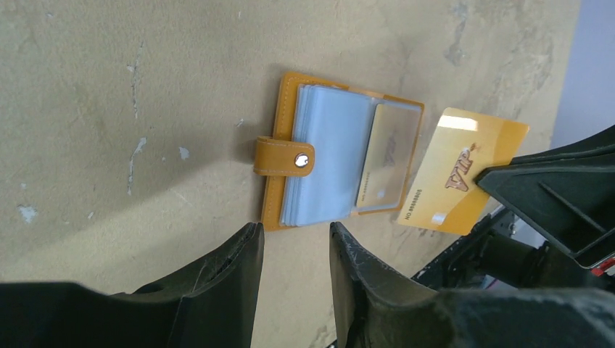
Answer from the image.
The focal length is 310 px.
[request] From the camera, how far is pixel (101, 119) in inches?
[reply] 5.6 inches
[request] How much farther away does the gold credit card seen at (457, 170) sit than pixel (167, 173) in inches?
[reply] 1.2 inches
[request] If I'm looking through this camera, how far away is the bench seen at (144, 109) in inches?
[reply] 6.0 inches
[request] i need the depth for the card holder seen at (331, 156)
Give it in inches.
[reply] 8.5 inches
